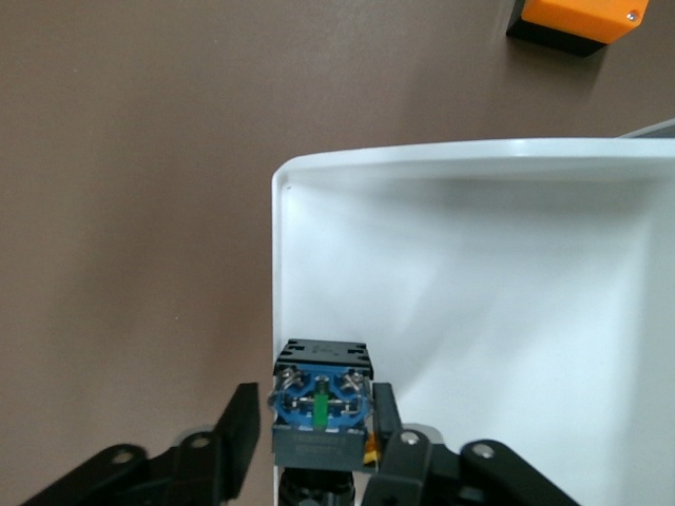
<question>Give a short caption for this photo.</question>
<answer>Gripper at the edge of a white bin</answer>
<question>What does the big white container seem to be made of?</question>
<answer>It seems to be made of smooth plastic.</answer>
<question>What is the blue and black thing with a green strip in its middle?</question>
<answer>A small electrical component</answer>
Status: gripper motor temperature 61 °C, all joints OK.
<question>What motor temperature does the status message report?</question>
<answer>The status message reports a gripper motor temperature of 61 °C.</answer>
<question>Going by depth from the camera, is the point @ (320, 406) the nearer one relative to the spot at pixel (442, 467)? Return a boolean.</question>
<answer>false</answer>
